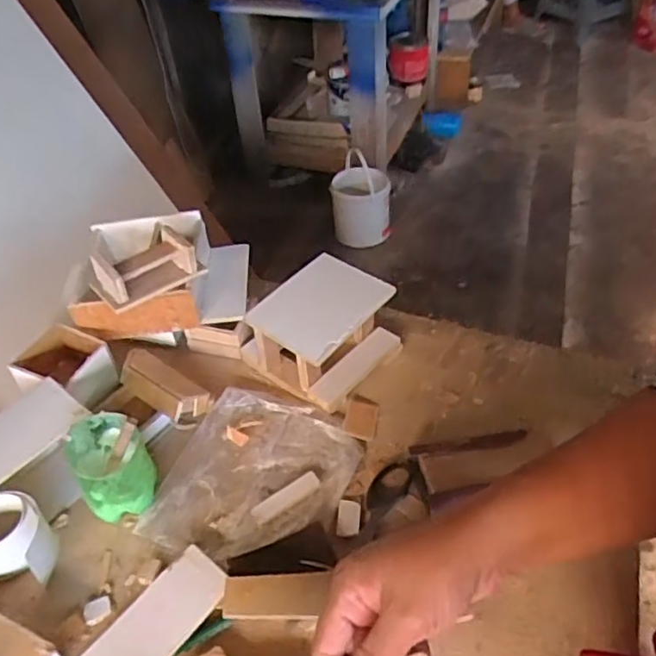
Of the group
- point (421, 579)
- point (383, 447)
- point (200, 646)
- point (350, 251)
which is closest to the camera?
point (421, 579)

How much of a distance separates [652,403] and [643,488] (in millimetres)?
54

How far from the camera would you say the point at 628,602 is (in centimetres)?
44.6

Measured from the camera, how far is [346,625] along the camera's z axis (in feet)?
1.20

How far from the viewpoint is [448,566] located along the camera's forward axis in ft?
1.14

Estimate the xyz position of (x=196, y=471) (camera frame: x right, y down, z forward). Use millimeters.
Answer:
(-112, 122, 541)

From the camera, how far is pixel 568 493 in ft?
1.18

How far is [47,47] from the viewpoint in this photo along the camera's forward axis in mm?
1208

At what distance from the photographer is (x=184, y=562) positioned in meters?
0.47

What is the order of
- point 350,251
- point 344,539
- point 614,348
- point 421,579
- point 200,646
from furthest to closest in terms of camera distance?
point 350,251 → point 614,348 → point 344,539 → point 200,646 → point 421,579

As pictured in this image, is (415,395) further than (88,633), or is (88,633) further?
(415,395)

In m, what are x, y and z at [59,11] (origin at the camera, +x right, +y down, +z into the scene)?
(-0.675, -0.797, 1.550)

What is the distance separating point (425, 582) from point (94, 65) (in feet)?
5.61

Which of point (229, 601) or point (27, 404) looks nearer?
point (229, 601)

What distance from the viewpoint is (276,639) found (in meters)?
0.44

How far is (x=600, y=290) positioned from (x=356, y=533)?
6.113ft

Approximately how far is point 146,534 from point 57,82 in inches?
42.66

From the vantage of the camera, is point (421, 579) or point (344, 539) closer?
point (421, 579)

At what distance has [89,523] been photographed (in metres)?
0.51

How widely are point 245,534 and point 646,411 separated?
304mm

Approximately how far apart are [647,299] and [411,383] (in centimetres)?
173.2

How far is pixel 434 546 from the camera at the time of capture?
0.36 meters

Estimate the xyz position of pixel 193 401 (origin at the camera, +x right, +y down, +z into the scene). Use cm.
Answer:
(-12.1, 6.6, 56.5)
